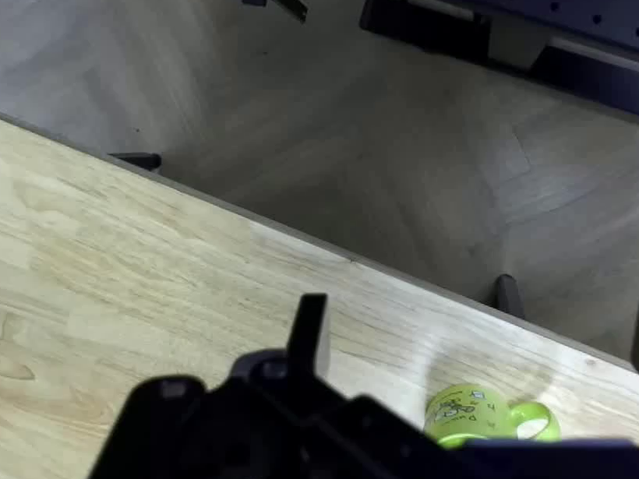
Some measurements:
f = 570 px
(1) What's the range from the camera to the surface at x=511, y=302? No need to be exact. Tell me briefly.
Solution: Looks like 1046 millimetres.
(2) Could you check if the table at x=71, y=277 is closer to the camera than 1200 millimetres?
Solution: yes
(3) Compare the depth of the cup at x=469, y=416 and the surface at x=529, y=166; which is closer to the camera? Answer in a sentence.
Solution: That would be the cup at x=469, y=416.
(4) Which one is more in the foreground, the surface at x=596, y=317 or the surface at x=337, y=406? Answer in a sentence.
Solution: The surface at x=337, y=406 sits closer.
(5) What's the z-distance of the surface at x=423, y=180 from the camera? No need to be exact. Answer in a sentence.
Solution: Its depth is about 1194 millimetres.
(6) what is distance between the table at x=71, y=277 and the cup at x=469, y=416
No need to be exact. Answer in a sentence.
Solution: That's roughly 414 millimetres.
